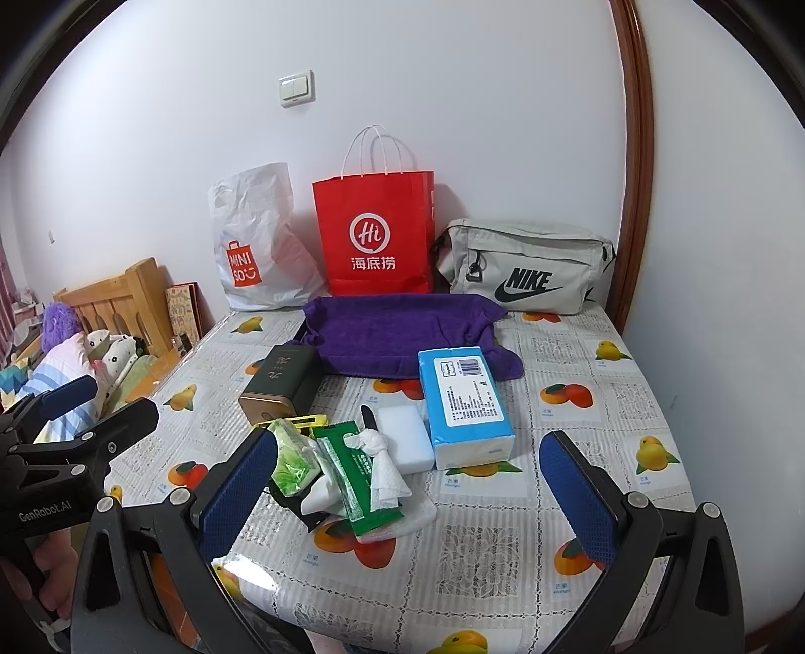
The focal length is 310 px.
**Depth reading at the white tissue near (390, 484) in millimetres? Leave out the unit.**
279

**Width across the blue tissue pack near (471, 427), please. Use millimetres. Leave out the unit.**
86

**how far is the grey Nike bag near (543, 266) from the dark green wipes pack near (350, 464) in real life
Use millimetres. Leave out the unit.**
498

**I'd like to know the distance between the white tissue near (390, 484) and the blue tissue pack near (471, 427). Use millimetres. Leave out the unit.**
102

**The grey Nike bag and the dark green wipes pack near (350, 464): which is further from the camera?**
grey Nike bag

